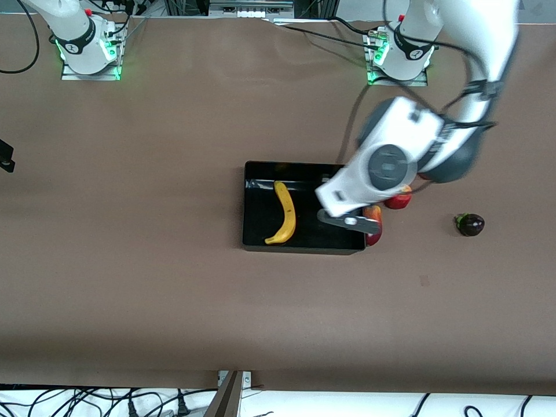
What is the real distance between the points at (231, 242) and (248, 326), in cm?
23.4
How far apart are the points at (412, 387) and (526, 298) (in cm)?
40.9
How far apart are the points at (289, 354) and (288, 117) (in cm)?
71.0
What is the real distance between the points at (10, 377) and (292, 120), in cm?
106.5
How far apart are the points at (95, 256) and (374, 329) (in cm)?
78.8
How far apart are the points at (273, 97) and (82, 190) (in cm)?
66.2
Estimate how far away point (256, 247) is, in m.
1.074
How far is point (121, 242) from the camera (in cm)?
107.8
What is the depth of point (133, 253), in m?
1.068
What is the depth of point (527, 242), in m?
1.079
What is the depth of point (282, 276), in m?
1.049
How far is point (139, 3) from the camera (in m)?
2.183
